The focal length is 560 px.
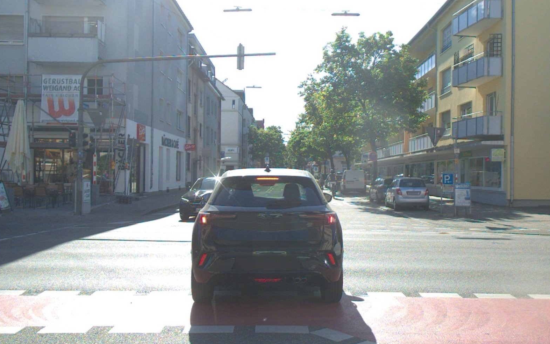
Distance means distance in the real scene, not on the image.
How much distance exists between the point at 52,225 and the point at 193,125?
30.8m

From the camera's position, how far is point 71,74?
2772cm

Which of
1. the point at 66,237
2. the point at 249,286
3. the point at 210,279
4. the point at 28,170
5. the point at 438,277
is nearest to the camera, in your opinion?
the point at 210,279

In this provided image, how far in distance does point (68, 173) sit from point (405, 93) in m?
19.7

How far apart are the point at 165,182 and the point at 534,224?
77.6 feet

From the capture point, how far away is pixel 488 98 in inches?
1203

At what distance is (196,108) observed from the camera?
49843 millimetres

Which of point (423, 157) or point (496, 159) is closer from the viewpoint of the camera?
point (496, 159)

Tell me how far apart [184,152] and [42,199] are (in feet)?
58.0

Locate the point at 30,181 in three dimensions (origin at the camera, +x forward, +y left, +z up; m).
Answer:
(27.49, 11.75, -0.45)

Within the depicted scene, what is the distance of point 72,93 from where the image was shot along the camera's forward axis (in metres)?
25.3

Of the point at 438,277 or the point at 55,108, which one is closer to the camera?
the point at 438,277

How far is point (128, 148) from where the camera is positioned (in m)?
27.7

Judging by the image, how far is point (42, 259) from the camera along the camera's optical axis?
9.62 m

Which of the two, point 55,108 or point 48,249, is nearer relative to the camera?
point 48,249

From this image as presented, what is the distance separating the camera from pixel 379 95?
1295 inches

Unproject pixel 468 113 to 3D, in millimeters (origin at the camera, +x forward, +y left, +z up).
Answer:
(34412, -11877, 3415)

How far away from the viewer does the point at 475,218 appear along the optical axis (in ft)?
68.2

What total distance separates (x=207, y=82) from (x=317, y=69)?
64.7 feet

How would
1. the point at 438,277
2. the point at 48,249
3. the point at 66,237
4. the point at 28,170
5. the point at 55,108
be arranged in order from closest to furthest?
1. the point at 438,277
2. the point at 48,249
3. the point at 66,237
4. the point at 28,170
5. the point at 55,108

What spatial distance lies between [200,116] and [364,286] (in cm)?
4563

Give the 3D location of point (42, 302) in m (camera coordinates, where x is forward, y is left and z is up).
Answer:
(6.73, 2.73, -1.46)

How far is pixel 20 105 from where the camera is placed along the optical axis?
23264 mm
